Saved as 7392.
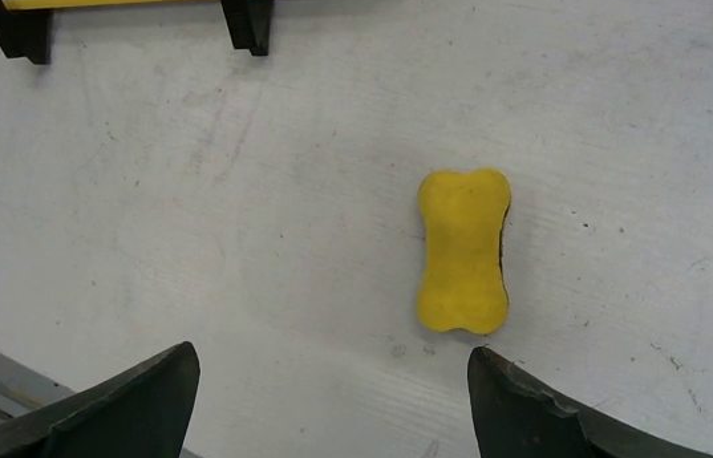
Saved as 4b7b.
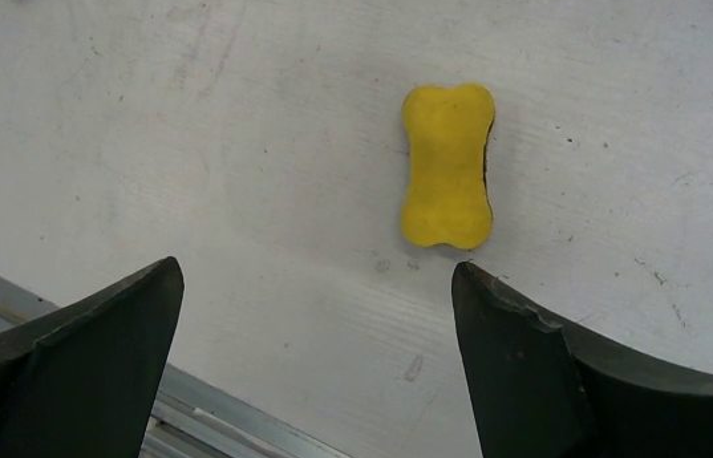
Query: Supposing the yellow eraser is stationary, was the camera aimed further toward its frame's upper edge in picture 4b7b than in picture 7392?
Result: No.
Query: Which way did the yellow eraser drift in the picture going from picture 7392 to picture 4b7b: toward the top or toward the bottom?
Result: Toward the top.
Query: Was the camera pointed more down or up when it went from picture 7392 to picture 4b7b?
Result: Down.
